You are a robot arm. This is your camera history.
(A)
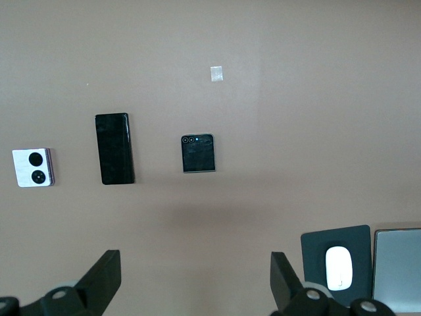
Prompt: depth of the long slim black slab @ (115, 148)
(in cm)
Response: 56.4cm

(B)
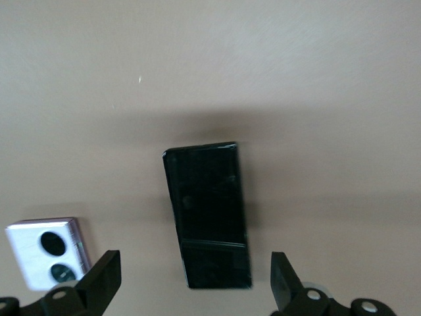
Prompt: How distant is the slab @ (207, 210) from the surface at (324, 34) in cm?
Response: 18.0cm

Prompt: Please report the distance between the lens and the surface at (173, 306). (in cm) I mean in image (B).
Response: 30.1cm

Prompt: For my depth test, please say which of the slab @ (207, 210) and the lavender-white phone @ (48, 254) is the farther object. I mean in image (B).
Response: the lavender-white phone

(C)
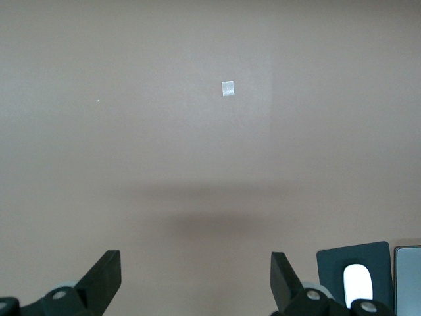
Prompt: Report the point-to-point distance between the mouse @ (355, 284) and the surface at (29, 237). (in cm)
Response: 75.3cm

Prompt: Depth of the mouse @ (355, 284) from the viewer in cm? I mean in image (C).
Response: 56.4cm

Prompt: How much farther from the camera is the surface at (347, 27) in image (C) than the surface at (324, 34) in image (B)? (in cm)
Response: 31.3cm

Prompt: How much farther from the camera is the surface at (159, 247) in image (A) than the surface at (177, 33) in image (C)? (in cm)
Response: 8.1cm

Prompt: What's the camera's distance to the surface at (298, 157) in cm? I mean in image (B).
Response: 23.3cm

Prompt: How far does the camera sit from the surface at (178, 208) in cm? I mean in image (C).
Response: 57.0cm

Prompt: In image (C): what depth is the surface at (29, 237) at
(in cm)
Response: 58.7cm

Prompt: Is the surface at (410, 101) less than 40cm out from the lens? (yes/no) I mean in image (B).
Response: yes

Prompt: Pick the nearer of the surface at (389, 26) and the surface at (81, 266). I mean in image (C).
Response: the surface at (389, 26)

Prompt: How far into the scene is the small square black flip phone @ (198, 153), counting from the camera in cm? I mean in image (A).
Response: 56.5cm

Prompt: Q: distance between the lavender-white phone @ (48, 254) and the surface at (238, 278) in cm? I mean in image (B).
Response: 21.1cm

